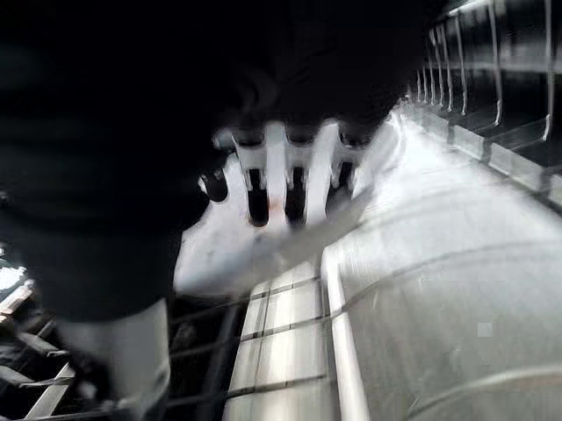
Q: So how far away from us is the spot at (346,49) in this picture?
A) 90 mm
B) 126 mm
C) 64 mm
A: C)
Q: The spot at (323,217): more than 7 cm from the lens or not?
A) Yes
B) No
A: A)
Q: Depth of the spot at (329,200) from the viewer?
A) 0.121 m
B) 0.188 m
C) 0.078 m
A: A)
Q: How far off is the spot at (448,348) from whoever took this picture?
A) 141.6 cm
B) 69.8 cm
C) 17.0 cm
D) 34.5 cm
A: C)
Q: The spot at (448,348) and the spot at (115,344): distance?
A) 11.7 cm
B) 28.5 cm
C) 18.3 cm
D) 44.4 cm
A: C)
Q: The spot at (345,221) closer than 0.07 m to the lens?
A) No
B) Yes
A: A)
